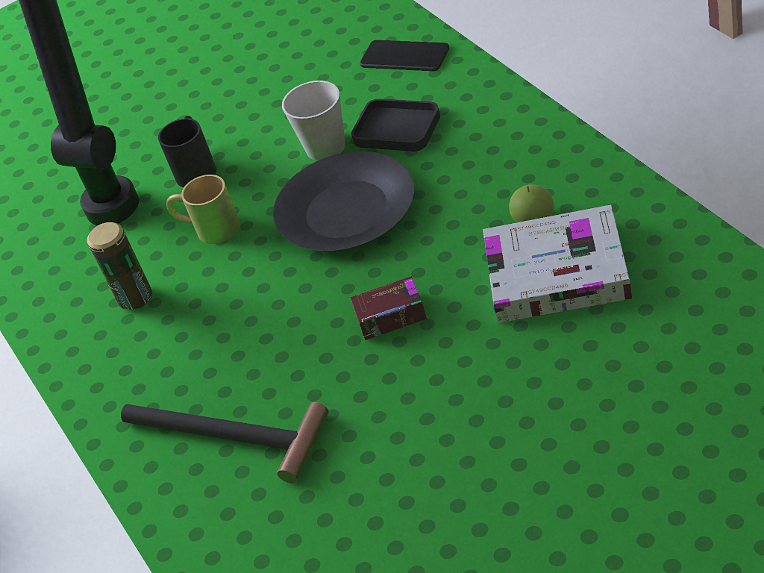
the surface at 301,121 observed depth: 2.13 m.
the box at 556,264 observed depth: 1.87 m.
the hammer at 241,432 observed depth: 1.81 m.
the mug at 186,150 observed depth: 2.16 m.
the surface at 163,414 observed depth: 1.86 m.
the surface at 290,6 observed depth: 2.52 m.
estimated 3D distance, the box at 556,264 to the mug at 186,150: 0.63 m.
